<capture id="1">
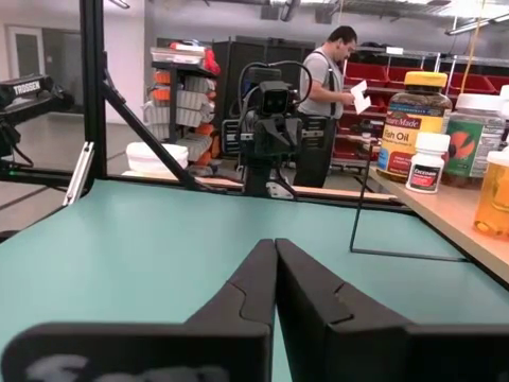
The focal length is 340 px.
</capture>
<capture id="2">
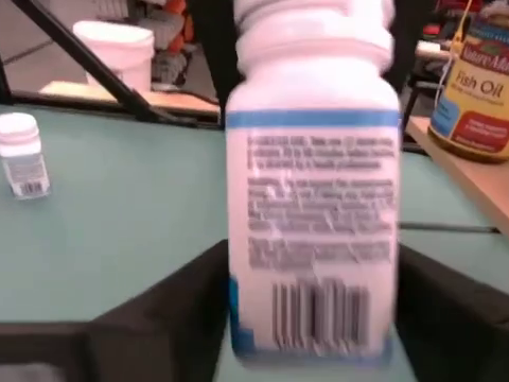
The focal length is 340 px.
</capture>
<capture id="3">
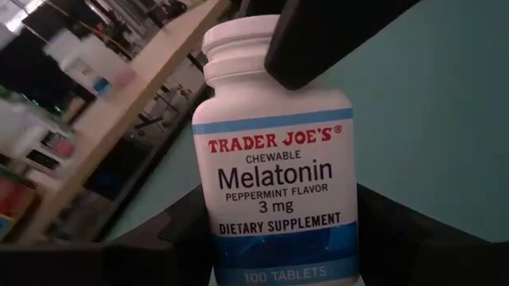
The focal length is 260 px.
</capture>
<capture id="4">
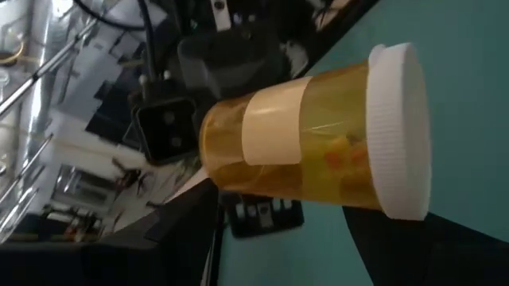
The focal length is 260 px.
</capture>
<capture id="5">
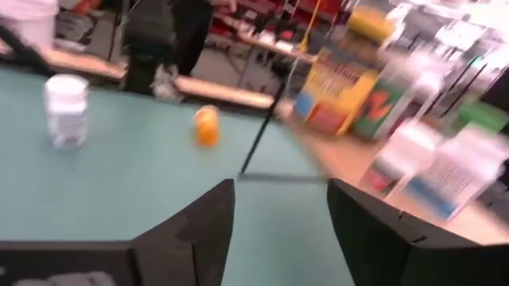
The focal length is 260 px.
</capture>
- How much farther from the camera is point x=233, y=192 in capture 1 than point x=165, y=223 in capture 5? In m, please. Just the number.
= 0.73
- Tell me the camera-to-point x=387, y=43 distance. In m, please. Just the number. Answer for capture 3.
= 0.31
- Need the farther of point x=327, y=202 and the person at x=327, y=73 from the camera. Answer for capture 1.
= person at x=327, y=73
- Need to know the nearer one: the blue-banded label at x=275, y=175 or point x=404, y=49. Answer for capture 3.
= blue-banded label at x=275, y=175
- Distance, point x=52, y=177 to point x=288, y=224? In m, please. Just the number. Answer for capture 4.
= 4.58
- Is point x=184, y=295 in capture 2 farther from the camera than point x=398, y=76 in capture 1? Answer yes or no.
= No
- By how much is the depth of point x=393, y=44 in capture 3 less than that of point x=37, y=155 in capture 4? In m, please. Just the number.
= 3.30
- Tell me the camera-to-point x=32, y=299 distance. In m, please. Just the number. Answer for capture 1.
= 0.37
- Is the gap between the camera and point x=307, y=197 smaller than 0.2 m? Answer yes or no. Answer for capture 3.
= Yes
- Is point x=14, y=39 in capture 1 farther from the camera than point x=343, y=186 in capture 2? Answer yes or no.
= Yes
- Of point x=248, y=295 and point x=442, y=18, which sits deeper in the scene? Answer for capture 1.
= point x=442, y=18
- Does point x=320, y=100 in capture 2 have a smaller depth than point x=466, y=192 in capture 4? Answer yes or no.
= Yes
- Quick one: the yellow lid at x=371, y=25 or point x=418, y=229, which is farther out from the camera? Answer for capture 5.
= yellow lid at x=371, y=25
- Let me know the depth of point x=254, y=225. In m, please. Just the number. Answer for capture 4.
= 0.20
